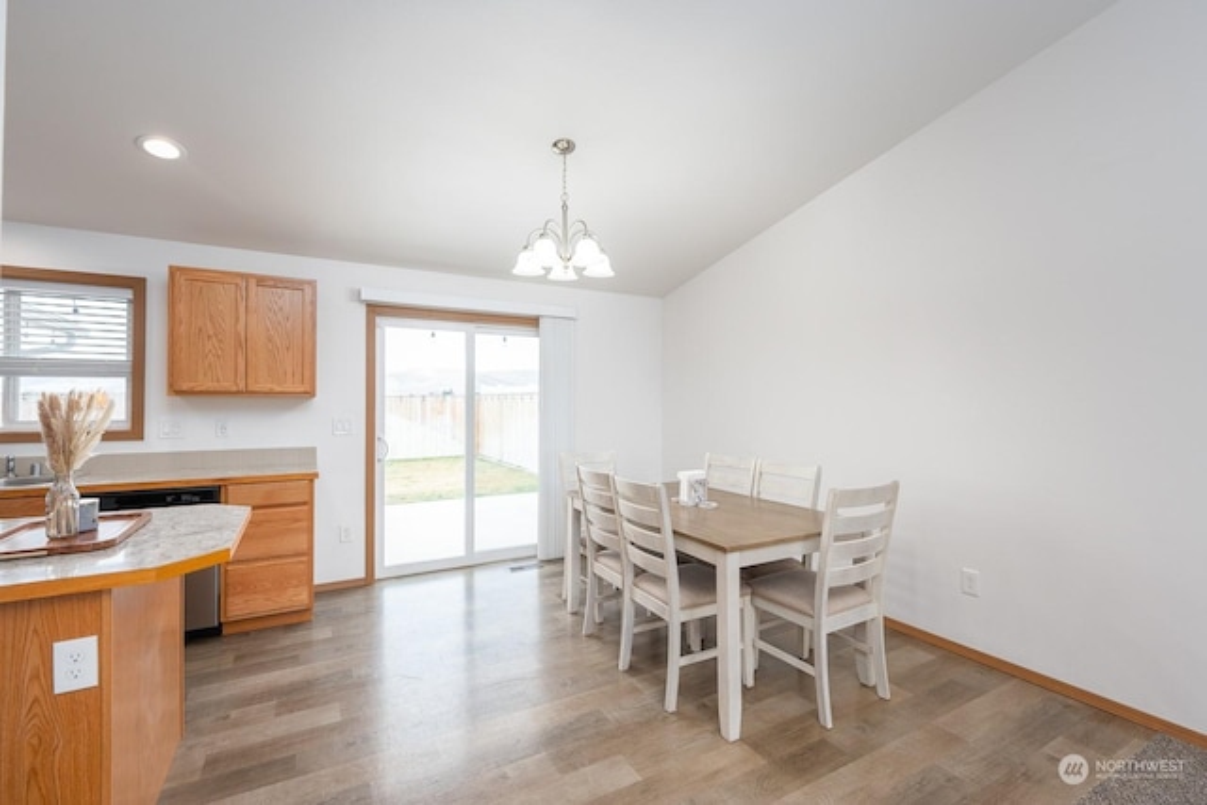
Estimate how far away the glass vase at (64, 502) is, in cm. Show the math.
Edges: (63, 473), (61, 539)
Actual size ≈ 19.0 cm
Apparent size = √((63 - 61)² + (539 - 473)²) = 66 px
Focal length ≈ 530 px
Distance from the camera = focal length · actual size / apparent size = 530 · 19.0 / 66 = 152.6 cm
